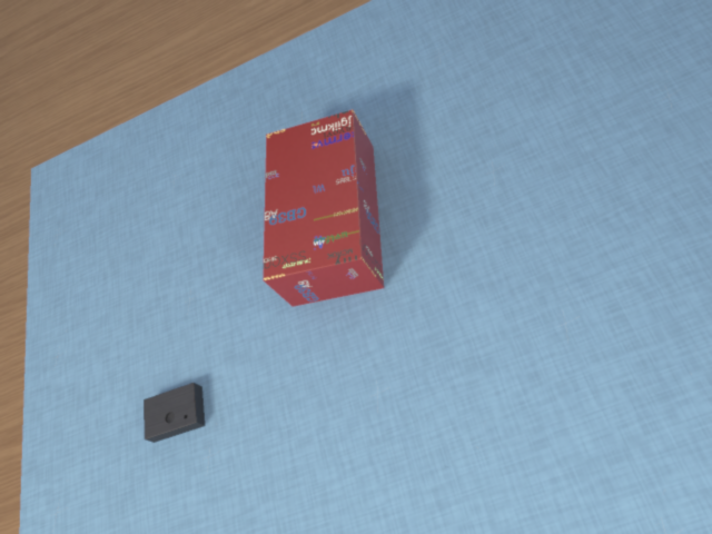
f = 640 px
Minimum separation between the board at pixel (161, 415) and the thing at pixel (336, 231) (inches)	5 inches
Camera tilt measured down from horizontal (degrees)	57°
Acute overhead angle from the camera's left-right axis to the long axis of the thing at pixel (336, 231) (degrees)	87°
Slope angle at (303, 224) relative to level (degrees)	0°
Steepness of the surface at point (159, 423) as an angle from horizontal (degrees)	1°
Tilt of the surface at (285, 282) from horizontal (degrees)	89°
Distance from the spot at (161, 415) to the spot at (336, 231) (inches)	11 inches
